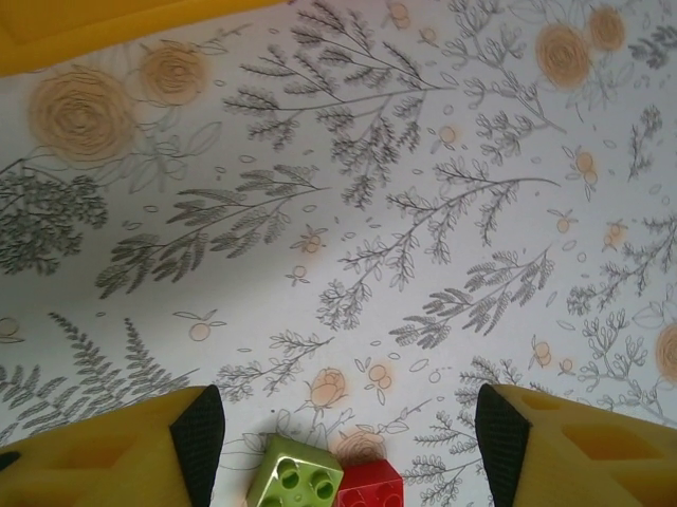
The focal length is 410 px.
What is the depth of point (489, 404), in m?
0.086
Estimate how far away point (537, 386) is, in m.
0.232
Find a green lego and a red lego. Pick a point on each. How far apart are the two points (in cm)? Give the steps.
Green lego: at (296, 477), depth ≈ 17.1 cm
Red lego: at (372, 488), depth ≈ 18.5 cm
Difference in the image plane ≈ 3.5 cm
Depth difference = 18.5 - 17.1 = 1.4 cm
Straight-line distance = √(difference in the image plane² + depth difference²) = √(3.5² + 1.4²) = 3.8 cm
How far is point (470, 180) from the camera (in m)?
0.224
